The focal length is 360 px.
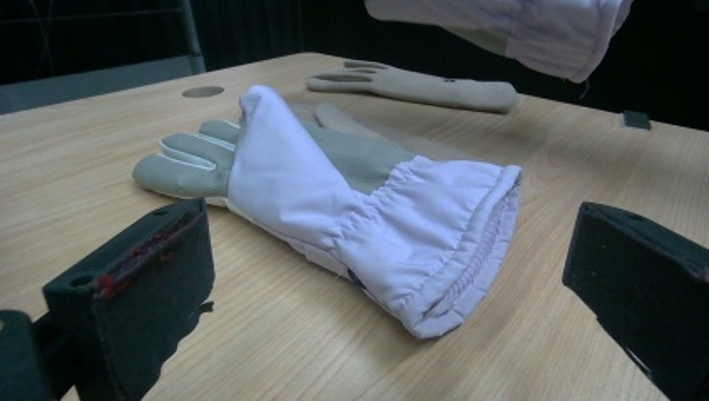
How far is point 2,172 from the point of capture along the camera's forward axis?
0.905 feet

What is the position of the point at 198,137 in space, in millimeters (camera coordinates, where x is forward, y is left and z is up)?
(263, 114, 46)

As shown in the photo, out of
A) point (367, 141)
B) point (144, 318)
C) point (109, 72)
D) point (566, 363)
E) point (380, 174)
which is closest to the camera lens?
point (144, 318)

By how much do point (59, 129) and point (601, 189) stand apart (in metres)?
0.47

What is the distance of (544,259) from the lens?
7.59 inches

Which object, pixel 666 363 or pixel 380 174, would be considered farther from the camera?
pixel 380 174

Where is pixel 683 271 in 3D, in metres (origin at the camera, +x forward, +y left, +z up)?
(0.062, -0.056, -0.012)

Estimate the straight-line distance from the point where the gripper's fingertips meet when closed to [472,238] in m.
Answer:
0.06

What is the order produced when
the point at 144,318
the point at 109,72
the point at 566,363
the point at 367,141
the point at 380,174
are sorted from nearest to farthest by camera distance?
1. the point at 144,318
2. the point at 566,363
3. the point at 380,174
4. the point at 367,141
5. the point at 109,72

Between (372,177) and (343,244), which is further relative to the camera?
(372,177)

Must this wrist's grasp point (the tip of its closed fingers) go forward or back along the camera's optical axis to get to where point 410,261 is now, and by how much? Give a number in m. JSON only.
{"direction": "forward", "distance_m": 0.034}

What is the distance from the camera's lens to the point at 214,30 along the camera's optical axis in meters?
1.48

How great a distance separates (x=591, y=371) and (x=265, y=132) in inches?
7.64

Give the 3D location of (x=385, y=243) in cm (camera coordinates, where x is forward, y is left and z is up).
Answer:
(15.7, -1.3, -1.8)

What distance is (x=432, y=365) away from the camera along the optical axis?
0.14m

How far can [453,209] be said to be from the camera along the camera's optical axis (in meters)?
0.17

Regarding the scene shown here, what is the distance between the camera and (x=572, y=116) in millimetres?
371

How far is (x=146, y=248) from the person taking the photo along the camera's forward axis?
0.07m

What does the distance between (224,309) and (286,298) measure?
1.11 inches

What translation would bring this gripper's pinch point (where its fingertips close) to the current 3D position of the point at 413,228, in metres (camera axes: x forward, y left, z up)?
(0.050, -0.017, -0.005)

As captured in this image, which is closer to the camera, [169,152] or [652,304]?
[652,304]

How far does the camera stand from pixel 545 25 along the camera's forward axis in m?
0.24

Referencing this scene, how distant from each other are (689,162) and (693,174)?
2.3 cm

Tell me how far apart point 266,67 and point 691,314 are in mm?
575

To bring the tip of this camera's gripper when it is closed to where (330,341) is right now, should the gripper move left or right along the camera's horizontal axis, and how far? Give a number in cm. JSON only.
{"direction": "left", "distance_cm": 2.0}

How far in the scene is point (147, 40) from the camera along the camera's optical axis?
4.592 ft
